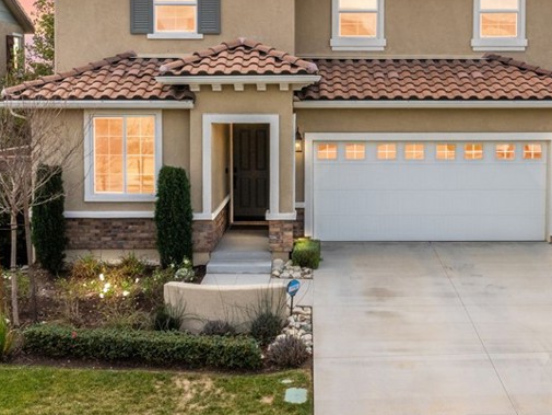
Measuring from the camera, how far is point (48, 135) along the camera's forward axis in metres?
12.8

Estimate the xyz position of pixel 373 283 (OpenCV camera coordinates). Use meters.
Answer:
(1.69, 1.30, 12.62)

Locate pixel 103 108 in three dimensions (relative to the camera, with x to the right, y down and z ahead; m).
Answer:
(-3.35, -1.92, 14.15)

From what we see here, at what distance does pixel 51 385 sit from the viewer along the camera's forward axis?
29.0ft

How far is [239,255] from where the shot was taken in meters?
14.1

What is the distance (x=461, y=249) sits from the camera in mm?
14848

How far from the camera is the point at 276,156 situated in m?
14.0

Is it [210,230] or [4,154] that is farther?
[210,230]

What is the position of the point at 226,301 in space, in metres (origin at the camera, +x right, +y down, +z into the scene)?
(-0.68, 1.30, 10.27)

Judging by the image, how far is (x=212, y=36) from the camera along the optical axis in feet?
51.2

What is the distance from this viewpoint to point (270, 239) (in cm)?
1416

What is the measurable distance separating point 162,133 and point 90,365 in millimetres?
5902

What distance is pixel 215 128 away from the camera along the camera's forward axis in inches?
566

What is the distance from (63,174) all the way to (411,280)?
23.0 feet

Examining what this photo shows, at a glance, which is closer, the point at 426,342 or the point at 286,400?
the point at 286,400

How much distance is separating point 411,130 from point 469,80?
1759mm

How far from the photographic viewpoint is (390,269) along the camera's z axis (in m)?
13.4

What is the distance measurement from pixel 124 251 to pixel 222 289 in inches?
186

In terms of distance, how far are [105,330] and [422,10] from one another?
426 inches

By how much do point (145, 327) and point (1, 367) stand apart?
6.21ft

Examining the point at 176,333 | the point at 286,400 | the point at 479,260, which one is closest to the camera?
the point at 286,400

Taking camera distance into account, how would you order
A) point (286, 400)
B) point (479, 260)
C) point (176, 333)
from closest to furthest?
1. point (286, 400)
2. point (176, 333)
3. point (479, 260)
